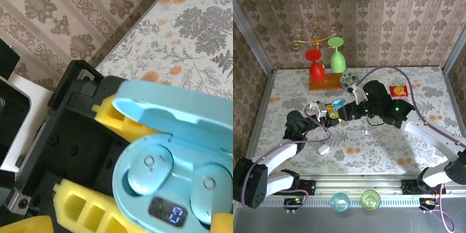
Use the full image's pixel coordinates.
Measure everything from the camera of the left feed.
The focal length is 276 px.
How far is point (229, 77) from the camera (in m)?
0.44
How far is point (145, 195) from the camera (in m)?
0.11
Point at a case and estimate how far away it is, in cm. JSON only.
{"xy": [190, 194], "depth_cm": 10.0}
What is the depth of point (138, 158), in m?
0.11
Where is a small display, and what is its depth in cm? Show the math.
Position in the image: (167, 212)
Opposite edges: (150, 203), (186, 220)
Apparent span = sqrt((186 - 150)**2 + (220 - 203)**2) = 40 px
True span ~ 1.4 cm
Depth = focal length * true span / apparent span = 276 * 1.4 / 40 = 9.7 cm
